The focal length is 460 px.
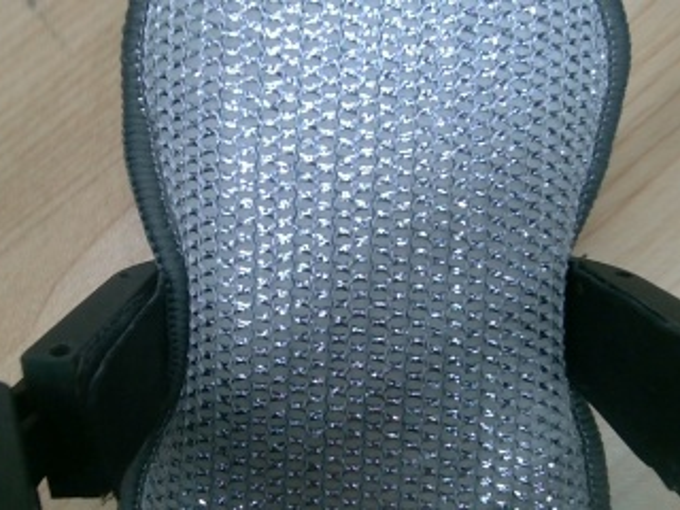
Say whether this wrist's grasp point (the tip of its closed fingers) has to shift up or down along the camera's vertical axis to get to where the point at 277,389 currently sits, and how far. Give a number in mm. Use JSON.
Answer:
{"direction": "down", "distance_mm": 17}

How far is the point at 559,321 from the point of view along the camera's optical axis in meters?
0.085

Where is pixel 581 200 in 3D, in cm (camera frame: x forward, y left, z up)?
(8.4, -4.3, 1.0)

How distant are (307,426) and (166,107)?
6.0cm

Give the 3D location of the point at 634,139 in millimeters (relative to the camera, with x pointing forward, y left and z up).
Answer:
(105, -65, 26)

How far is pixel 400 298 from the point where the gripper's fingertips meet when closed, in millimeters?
34

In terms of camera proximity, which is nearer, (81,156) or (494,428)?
(494,428)

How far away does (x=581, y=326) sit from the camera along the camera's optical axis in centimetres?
8.2

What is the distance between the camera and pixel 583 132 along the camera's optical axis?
8.2cm

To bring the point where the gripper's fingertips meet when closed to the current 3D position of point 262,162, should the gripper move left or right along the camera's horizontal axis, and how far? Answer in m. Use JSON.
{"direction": "left", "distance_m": 0.017}

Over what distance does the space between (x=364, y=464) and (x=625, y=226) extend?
77mm

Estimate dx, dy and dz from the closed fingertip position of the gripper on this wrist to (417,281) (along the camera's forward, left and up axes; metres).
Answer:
(-0.033, -0.009, 0.002)

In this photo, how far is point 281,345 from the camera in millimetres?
78

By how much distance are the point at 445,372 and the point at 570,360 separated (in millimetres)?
24

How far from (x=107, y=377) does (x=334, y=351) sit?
0.117ft

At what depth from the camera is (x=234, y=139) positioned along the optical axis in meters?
0.077

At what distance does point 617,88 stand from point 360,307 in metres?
0.059

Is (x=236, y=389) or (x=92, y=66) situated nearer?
(x=236, y=389)

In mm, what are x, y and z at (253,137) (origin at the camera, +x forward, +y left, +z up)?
(77, 15, 20)

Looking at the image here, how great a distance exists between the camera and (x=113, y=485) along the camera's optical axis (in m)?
0.064

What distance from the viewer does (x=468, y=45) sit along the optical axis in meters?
0.078

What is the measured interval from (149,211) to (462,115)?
56mm

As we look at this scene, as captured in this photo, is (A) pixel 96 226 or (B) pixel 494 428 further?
(A) pixel 96 226

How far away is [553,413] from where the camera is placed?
3.31 inches

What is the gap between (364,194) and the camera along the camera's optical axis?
7.8cm
